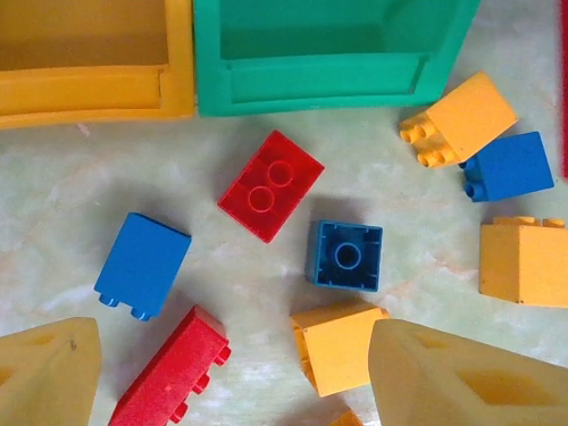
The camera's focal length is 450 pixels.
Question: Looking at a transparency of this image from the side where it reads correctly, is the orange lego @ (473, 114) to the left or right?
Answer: right

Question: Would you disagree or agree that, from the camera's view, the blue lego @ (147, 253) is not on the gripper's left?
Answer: disagree

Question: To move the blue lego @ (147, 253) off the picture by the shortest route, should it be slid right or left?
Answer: left

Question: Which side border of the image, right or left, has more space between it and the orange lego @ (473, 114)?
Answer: left

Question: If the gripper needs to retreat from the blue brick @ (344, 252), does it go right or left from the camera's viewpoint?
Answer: left

